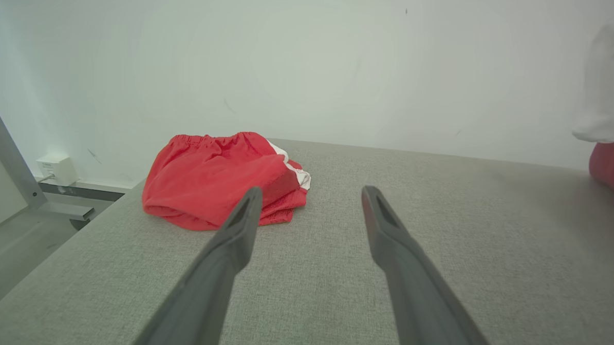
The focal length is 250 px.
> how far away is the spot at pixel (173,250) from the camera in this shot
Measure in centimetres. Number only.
24.3
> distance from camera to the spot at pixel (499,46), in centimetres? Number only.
52.0
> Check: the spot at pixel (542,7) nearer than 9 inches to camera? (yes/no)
No.
